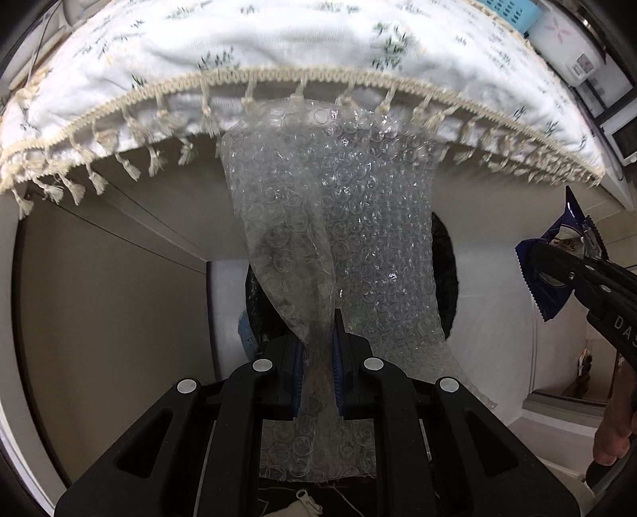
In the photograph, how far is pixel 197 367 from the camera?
61.2 cm

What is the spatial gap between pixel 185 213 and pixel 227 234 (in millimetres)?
156

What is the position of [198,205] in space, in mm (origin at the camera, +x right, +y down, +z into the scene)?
(-188, -90, 353)

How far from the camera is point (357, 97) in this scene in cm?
13.9

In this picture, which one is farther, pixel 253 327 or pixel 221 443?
pixel 253 327

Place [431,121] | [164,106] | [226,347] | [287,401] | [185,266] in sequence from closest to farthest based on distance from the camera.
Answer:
[287,401], [164,106], [431,121], [185,266], [226,347]

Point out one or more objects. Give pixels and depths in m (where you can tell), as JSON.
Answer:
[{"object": "cream fringe", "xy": [319, 79], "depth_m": 0.122}, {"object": "wrapper", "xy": [549, 286]}]

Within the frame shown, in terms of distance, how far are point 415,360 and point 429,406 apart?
0.081 metres

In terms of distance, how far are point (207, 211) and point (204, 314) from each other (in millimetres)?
470

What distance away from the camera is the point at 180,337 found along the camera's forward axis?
0.530 m

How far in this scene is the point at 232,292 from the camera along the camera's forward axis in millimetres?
861

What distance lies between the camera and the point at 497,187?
339mm

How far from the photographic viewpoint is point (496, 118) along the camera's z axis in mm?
145

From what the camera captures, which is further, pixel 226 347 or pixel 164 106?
pixel 226 347

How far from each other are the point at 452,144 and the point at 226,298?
33.17 inches

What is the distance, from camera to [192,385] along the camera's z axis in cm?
6.1

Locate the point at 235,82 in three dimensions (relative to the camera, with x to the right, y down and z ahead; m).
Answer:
(-0.049, -0.109, 0.114)

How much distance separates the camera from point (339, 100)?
0.141 m
